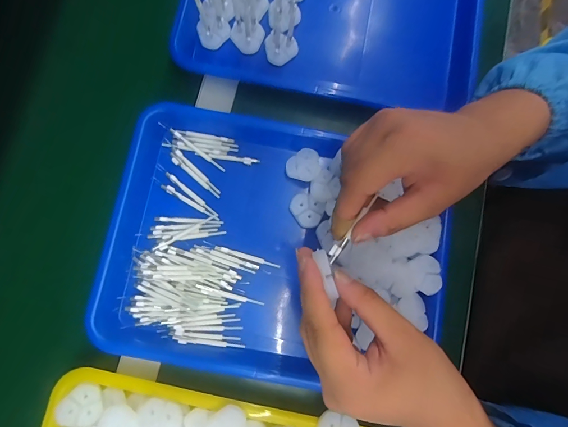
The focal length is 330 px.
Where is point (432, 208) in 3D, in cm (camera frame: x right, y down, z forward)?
(10.6, -0.3, 23.3)

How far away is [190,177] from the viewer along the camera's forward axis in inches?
13.67

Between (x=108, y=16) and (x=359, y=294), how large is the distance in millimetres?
877

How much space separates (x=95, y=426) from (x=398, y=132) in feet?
1.184

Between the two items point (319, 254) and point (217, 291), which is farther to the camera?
point (217, 291)

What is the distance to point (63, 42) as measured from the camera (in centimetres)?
69.1

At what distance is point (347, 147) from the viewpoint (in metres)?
0.279

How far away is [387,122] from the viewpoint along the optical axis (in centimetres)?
22.9

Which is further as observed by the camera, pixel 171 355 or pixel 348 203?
pixel 171 355

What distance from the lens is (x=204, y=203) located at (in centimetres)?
34.4

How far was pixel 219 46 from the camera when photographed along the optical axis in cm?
37.1

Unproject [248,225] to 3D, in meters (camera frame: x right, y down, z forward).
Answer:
(-0.038, 0.013, 0.345)

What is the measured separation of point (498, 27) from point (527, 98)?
274mm

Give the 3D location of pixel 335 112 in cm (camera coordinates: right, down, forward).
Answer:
(6.1, -11.9, 38.4)

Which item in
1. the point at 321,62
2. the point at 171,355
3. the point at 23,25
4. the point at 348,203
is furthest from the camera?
the point at 23,25

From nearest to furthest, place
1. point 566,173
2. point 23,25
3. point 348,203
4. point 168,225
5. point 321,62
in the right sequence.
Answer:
point 348,203 → point 566,173 → point 168,225 → point 321,62 → point 23,25

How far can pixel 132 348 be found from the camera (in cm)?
30.2

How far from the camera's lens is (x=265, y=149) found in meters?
0.359

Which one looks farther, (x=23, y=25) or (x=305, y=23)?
(x=23, y=25)

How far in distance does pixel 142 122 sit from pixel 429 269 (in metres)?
0.321

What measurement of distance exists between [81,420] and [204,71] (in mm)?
352

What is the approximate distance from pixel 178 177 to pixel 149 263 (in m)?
0.093

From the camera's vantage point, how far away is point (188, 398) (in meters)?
0.296
